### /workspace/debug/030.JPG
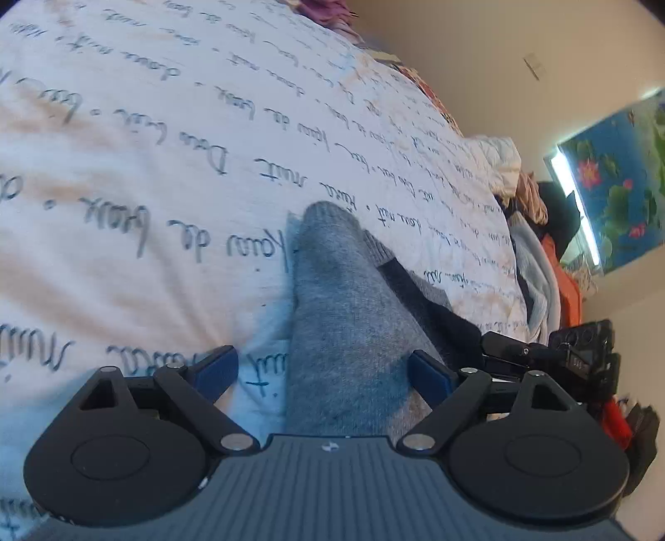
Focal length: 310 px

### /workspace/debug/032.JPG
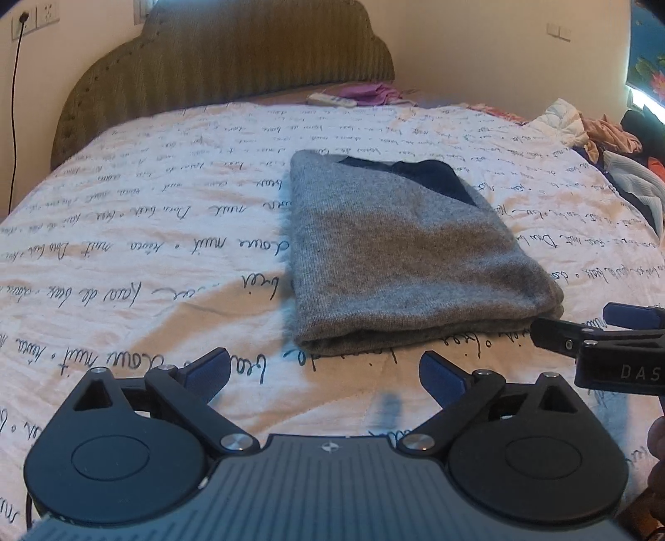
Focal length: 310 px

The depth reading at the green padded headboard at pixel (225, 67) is 39.5 in.
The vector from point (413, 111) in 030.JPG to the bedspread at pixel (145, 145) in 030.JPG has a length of 23.8 in.
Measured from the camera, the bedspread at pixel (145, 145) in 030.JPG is 5.5 in away.
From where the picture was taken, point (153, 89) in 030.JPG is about 6.0 in away.
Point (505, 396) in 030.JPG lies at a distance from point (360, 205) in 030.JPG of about 8.9 in.
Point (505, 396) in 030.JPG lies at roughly 3.2 in from the camera.
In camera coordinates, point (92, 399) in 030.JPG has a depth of 2.8 in.
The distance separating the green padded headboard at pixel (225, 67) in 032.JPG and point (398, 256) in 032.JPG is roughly 49.8 in.
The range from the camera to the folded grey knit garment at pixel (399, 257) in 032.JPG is 8.1 in.
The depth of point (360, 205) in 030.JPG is 10.9 in.
